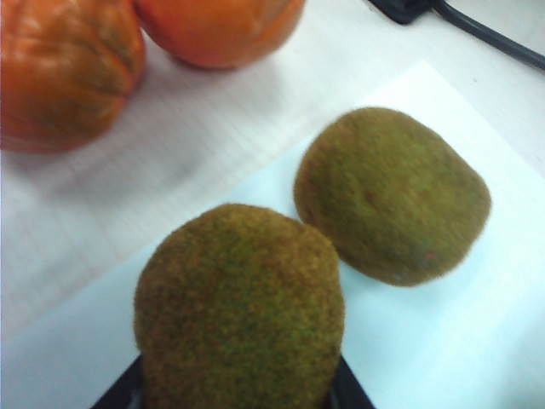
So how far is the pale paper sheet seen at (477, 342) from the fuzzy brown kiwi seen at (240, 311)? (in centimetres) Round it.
13 centimetres.
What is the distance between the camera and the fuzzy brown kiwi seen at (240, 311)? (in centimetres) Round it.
8 centimetres.
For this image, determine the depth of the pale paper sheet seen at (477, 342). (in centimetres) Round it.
16 centimetres.
